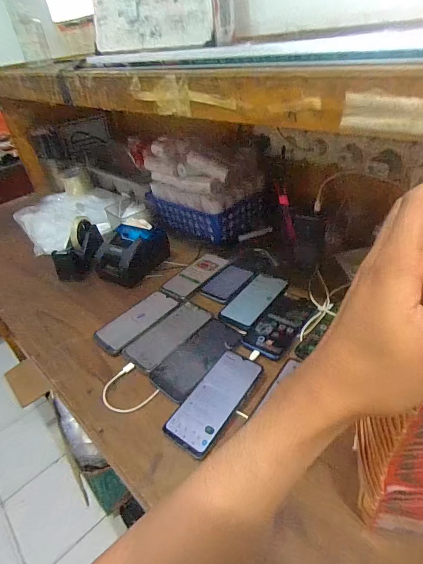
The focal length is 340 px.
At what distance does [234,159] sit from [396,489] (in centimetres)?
71.2

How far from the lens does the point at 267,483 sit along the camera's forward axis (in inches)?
7.74

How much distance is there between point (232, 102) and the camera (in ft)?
1.551

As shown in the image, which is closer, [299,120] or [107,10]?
[299,120]

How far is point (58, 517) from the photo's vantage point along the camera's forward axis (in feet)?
4.194

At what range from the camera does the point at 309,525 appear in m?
0.379

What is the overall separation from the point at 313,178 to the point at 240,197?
0.186 meters

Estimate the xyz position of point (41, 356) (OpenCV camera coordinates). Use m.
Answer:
(-0.319, 0.141, 0.636)

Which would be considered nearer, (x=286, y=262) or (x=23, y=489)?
(x=286, y=262)

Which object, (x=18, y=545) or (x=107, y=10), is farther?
(x=18, y=545)

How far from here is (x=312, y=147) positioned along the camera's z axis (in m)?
0.809

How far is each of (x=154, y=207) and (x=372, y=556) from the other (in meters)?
0.855

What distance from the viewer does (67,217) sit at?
3.375ft

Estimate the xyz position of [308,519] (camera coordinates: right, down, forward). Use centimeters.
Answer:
(11.0, 26.9, 38.3)

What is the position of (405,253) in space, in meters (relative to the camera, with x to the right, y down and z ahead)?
(0.110, -0.016, 0.192)

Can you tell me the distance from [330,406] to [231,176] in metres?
0.694

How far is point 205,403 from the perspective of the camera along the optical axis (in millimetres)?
500

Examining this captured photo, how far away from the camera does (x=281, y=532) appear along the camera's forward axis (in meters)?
0.375

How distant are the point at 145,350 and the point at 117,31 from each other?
108.6 centimetres

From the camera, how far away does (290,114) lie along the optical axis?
0.424 metres

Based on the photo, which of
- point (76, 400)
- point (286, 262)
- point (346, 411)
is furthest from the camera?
point (286, 262)

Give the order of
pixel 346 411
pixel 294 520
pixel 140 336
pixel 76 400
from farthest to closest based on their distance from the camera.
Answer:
1. pixel 140 336
2. pixel 76 400
3. pixel 294 520
4. pixel 346 411

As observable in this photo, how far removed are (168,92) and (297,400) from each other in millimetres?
523
